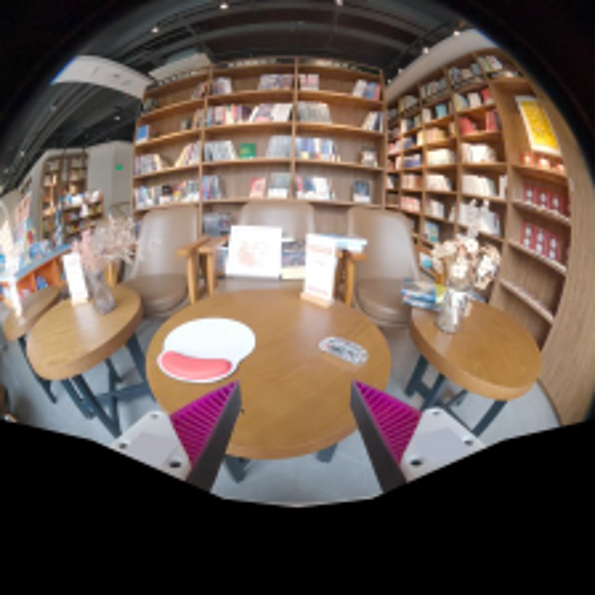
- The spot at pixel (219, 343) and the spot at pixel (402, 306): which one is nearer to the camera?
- The spot at pixel (219, 343) is nearer the lens.
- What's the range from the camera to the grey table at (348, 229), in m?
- I don't see the grey table anywhere in the frame.
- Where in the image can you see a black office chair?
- I can't tell, because I don't see any black office chair.
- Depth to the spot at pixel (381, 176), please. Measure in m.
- Depth: 1.984 m.
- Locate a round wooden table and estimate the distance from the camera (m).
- (280, 386), 0.430 m
